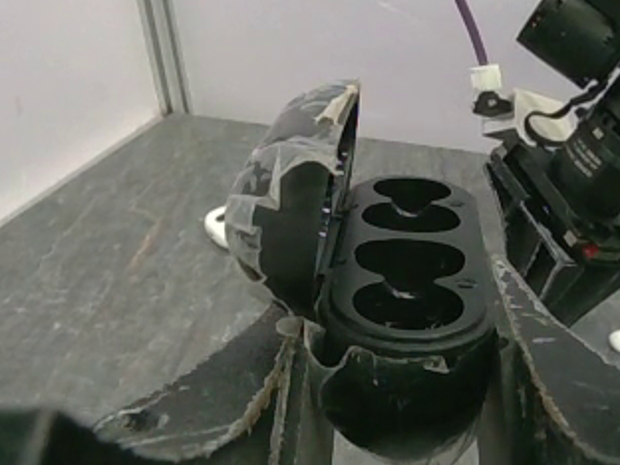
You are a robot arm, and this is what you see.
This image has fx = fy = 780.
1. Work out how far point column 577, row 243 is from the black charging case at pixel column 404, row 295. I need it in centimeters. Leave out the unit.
36.8
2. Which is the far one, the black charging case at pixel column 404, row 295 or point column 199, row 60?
point column 199, row 60
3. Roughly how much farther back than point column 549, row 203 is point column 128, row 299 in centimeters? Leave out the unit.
19.2
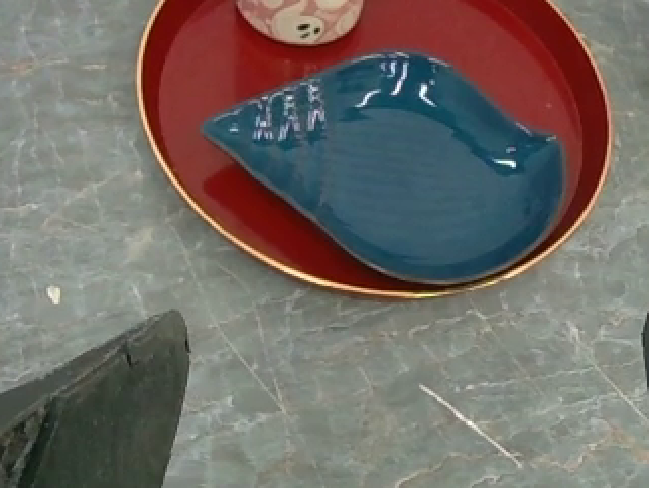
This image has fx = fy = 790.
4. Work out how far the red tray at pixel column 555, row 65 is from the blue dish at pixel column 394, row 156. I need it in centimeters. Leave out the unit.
16.0
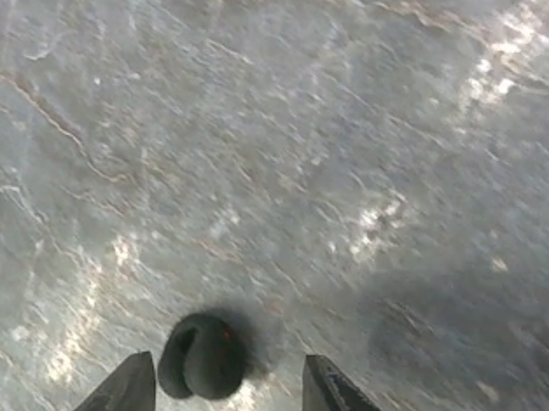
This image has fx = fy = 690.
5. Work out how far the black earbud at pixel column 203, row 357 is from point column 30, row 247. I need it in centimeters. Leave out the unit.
8.5
